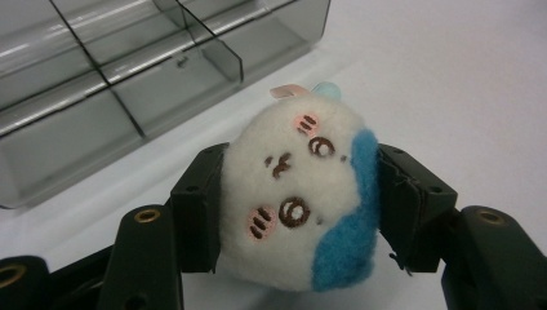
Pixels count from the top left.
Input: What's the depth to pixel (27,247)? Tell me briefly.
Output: Approximately 11.8 centimetres.
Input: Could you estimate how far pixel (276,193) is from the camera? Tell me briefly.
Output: 7.1 centimetres from the camera.
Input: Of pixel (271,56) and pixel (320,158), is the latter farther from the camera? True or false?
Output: false
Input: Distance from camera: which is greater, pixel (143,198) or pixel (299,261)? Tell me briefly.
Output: Pixel (143,198) is the more distant one.
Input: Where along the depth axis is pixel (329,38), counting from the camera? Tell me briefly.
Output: About 19.1 centimetres.
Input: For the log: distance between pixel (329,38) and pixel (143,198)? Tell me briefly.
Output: That's roughly 15.3 centimetres.
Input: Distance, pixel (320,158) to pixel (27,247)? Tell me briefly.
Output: Best guess: 13.1 centimetres.
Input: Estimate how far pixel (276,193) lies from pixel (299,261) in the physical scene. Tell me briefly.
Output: That's roughly 1.8 centimetres.
